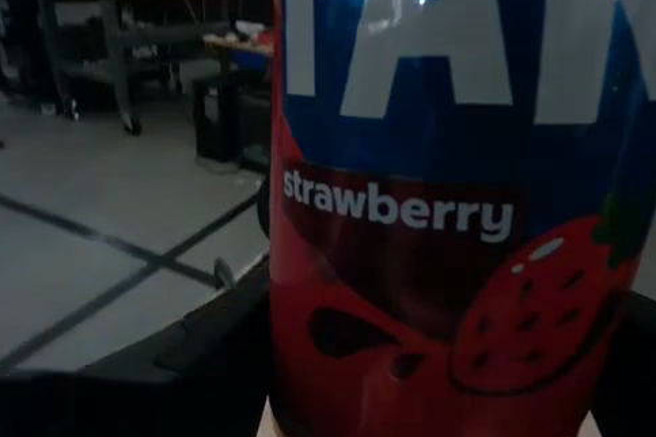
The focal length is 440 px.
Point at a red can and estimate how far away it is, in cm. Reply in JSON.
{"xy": [485, 83], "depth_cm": 5.8}
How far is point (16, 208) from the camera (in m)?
2.152
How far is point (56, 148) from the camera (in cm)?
275.7
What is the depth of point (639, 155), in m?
0.063
